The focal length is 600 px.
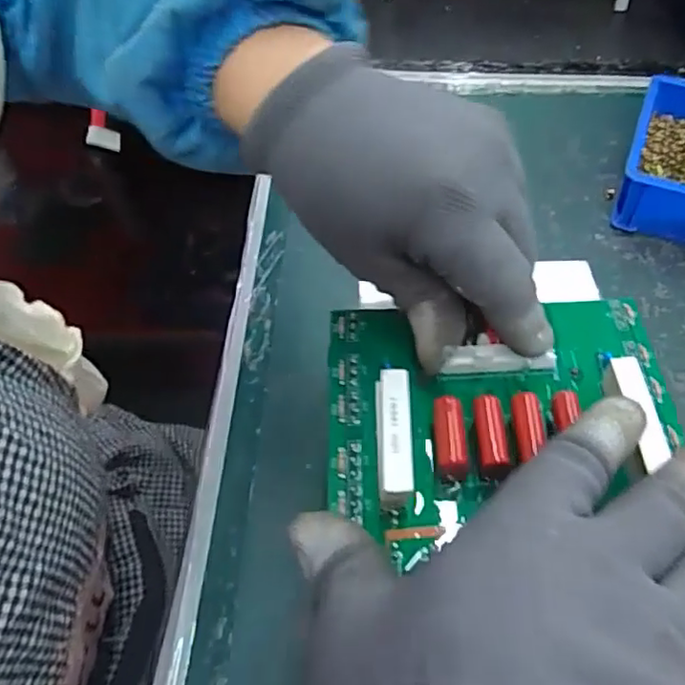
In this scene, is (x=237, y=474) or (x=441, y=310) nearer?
(x=441, y=310)

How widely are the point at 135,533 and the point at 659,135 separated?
510 mm

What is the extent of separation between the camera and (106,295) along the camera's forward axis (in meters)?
1.09

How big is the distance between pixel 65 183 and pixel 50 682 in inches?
46.52

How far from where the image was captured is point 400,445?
0.21m

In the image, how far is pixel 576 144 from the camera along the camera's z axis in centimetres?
51.1

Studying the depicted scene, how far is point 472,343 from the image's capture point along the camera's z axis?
23.6cm

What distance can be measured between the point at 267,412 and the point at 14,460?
0.535 ft

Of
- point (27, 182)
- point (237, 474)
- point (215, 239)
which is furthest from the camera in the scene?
point (27, 182)

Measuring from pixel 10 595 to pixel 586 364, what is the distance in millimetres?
230

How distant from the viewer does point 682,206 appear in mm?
409

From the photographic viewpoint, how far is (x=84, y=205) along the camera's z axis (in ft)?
4.16

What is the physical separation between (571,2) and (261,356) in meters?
0.60

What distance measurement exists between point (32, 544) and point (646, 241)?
430 mm

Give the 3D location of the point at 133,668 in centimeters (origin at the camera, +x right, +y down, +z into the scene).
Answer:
(-11.3, 18.0, 36.2)

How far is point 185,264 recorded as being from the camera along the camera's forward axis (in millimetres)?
1094

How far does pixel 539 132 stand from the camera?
0.53m

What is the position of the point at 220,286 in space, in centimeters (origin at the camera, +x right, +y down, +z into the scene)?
(-20.9, -10.2, 109.5)

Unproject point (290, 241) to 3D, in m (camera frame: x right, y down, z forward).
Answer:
(-0.037, -0.077, 0.458)

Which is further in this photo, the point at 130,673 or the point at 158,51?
the point at 130,673

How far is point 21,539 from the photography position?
0.763 feet

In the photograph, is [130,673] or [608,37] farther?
[608,37]

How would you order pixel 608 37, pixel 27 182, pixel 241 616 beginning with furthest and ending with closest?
pixel 27 182 → pixel 608 37 → pixel 241 616
